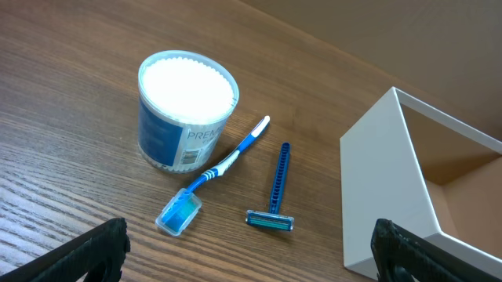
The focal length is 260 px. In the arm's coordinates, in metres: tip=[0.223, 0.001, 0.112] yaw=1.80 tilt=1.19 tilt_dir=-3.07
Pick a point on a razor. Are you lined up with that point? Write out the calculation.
Razor: at (278, 178)
Spot straight below the gripper: below the picture
Gap right in the picture ≈ 0.079 m
Gap up in the picture ≈ 0.113 m
Picture right, in the arm's axes = (cos(yaw), sin(yaw)) = (cos(1.80), sin(1.80)) = (-0.227, 0.974)
Picture up, in the arm's axes = (-sin(yaw), cos(yaw)) = (-0.974, -0.227)
Move = gap right × picture right + gap up × picture up = 0.079 × (-0.227, 0.974) + 0.113 × (-0.974, -0.227) = (-0.128, 0.051) m
Goal = tip + move = (0.223, 0.001) + (-0.128, 0.051) = (0.095, 0.052) m
Length of the move = √((-0.128)² + 0.051²) = 0.138 m
Lined up (within 0.02 m)? 0.138 ≥ 0.02, so no
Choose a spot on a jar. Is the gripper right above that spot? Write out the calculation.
Jar: at (164, 137)
Spot straight below the gripper: below the picture
Gap right in the picture ≈ -0.043 m
Gap up in the picture ≈ 0.096 m
Picture right, in the arm's axes = (cos(yaw), sin(yaw)) = (cos(1.80), sin(1.80)) = (-0.227, 0.974)
Picture up, in the arm's axes = (-sin(yaw), cos(yaw)) = (-0.974, -0.227)
Move = gap right × picture right + gap up × picture up = -0.043 × (-0.227, 0.974) + 0.096 × (-0.974, -0.227) = (-0.084, -0.064) m
Goal = tip + move = (0.223, 0.001) + (-0.084, -0.064) = (0.139, -0.063) m
Length of the move = √((-0.084)² + (-0.064)²) = 0.106 m
Lined up (within 0.02 m)? 0.106 ≥ 0.02, so no
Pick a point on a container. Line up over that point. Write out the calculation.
Container: at (385, 188)
Spot straight below the gripper: below the picture
Gap right in the picture ≈ 0.161 m
Gap up in the picture ≈ 0.087 m
Picture right, in the arm's axes = (cos(yaw), sin(yaw)) = (cos(1.80), sin(1.80)) = (-0.227, 0.974)
Picture up, in the arm's axes = (-sin(yaw), cos(yaw)) = (-0.974, -0.227)
Move = gap right × picture right + gap up × picture up = 0.161 × (-0.227, 0.974) + 0.087 × (-0.974, -0.227) = (-0.121, 0.137) m
Goal = tip + move = (0.223, 0.001) + (-0.121, 0.137) = (0.102, 0.138) m
Length of the move = √((-0.121)² + 0.137²) = 0.183 m
Lined up before moving (within 0.02 m)? 0.183 ≥ 0.02, so no
